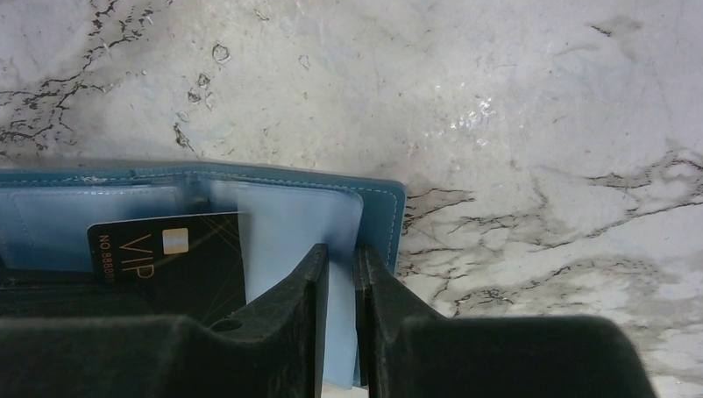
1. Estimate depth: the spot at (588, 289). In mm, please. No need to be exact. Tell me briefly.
The distance between the lens and the spot at (588, 289) is 152 millimeters.
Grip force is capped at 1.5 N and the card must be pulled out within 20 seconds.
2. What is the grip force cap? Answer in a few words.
1.5 N
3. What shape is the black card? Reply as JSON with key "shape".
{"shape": "rectangle"}
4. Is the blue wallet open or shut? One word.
Open
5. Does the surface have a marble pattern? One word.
Yes
